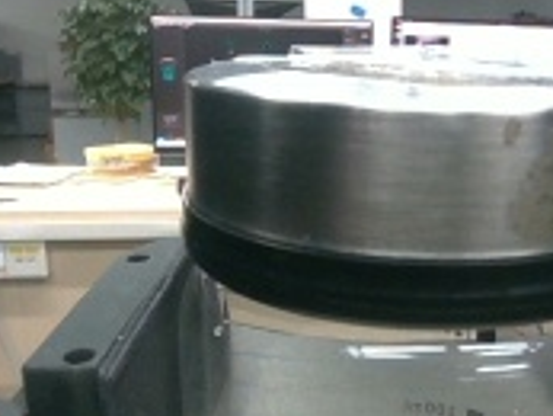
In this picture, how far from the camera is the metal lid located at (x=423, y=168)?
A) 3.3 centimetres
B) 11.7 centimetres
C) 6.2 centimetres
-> C)
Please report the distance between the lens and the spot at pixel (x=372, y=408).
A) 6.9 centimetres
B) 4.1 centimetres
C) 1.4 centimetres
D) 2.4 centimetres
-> A)
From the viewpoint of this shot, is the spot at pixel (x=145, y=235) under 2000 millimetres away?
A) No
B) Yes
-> B)
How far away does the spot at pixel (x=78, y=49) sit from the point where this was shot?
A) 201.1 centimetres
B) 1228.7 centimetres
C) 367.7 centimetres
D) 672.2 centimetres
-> C)
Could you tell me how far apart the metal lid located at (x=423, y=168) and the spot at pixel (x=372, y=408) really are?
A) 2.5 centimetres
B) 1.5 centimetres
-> A)
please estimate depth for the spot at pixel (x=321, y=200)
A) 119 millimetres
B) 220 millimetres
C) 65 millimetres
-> C)
